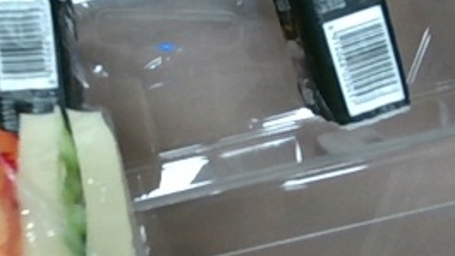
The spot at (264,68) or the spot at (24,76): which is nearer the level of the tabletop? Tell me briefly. It's the spot at (264,68).
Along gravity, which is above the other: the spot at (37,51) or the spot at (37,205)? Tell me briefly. The spot at (37,205) is higher.
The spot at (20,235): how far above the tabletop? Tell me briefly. Its height is 183 millimeters.
